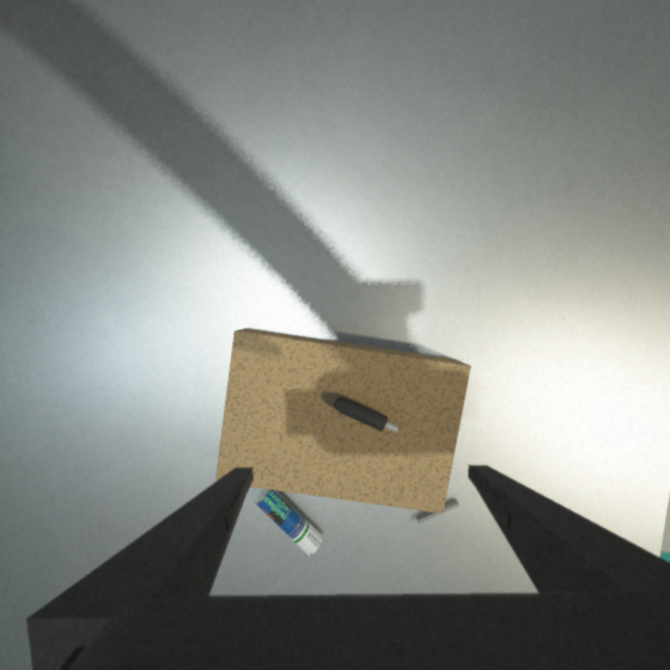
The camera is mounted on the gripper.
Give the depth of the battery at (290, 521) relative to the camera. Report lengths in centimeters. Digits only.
26.0
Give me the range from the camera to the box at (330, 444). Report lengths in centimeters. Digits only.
23.8
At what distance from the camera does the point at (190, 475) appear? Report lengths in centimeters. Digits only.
27.3
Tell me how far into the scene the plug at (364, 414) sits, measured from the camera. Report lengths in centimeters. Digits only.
22.3
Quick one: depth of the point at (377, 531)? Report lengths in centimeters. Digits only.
27.9
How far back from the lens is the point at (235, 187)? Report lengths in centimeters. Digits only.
25.2
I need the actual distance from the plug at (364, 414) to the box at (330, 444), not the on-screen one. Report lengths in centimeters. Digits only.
3.9
